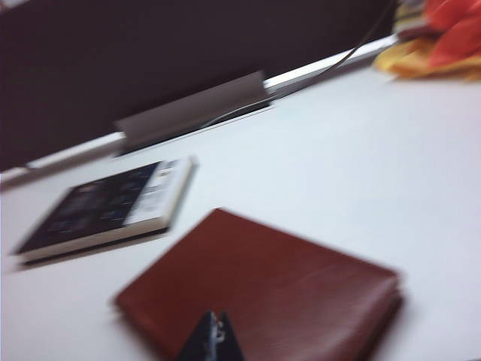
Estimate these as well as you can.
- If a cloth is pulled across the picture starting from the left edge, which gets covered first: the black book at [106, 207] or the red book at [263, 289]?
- the black book
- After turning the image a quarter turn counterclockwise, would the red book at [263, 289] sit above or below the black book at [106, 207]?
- above
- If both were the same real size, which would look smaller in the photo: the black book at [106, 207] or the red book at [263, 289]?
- the black book
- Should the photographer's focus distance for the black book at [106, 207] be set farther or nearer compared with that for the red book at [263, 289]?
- farther
